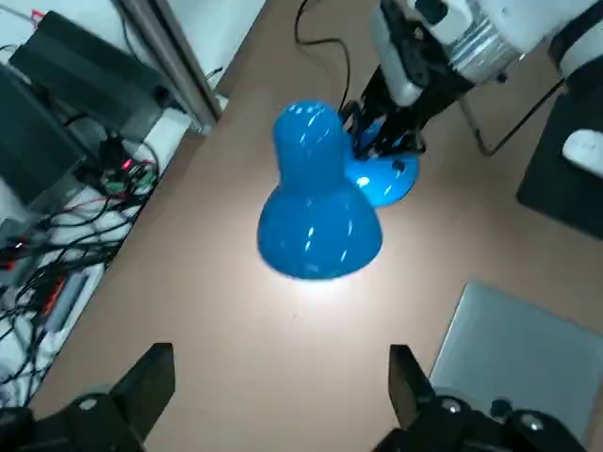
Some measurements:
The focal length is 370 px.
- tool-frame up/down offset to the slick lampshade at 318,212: up 2 inches
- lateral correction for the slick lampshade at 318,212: right
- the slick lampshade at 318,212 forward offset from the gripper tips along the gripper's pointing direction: 5 inches
